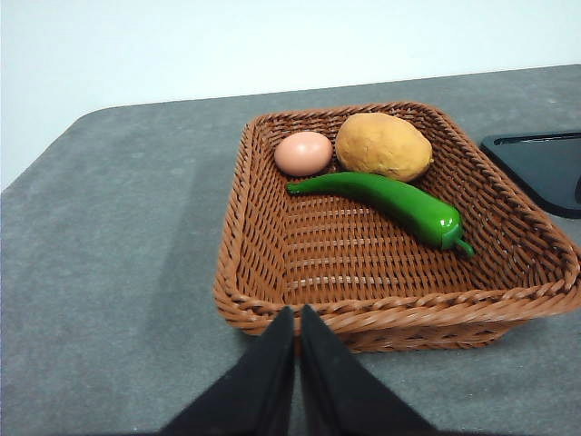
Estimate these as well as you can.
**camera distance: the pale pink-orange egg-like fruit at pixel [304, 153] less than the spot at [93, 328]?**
no

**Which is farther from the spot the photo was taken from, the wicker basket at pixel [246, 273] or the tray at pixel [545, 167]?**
The tray, by depth.

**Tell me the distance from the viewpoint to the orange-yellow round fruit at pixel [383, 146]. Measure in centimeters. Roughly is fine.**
I'd say 36 centimeters.

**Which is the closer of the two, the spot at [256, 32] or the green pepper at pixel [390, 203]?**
That's the green pepper at pixel [390, 203].

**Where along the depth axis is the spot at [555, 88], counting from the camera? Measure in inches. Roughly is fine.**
I'd say 25 inches.

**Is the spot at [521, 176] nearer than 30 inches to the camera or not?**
yes

